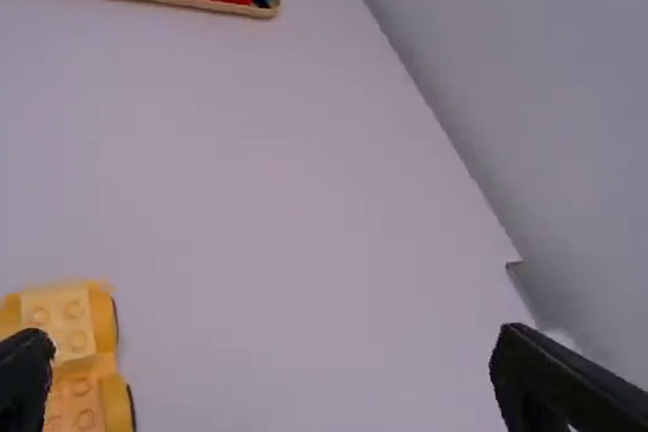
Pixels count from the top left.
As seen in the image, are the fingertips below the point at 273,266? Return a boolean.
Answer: True.
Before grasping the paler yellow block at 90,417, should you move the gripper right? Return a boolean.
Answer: false
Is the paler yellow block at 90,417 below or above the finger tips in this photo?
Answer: In the photo, the paler yellow block at 90,417 is below the finger tips.
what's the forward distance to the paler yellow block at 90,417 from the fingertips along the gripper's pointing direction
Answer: 0.079 m along the approach axis.
